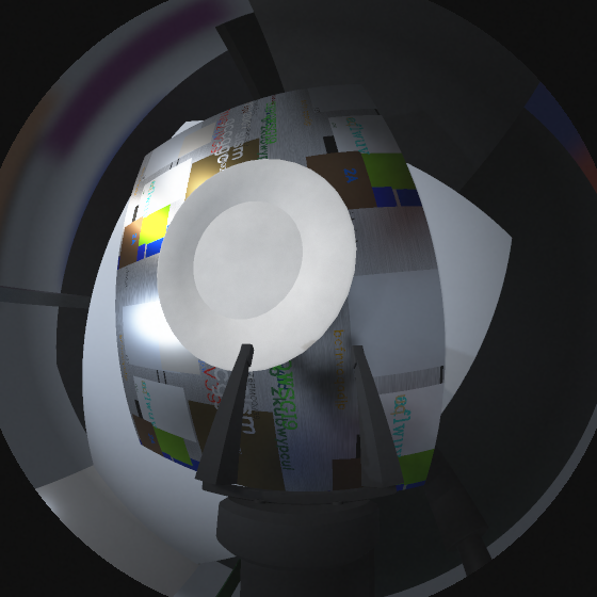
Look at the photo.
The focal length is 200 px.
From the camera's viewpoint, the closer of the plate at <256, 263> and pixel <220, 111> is the plate at <256, 263>.
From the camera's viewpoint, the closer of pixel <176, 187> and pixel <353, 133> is pixel <353, 133>.
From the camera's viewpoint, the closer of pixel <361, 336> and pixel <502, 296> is pixel <361, 336>.
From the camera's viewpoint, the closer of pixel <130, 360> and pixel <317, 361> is pixel <317, 361>.
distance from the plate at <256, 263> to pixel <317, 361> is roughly 0.105 metres
